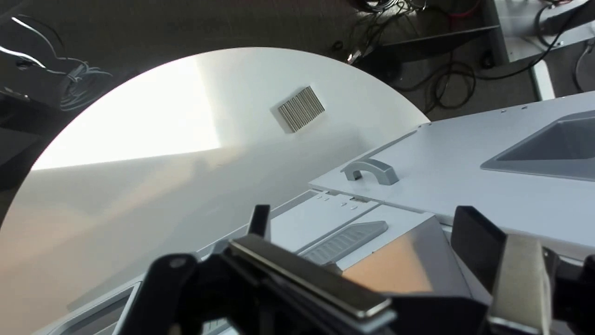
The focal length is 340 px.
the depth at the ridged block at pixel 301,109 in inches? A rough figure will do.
27 inches

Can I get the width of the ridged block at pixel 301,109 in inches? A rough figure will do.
3 inches

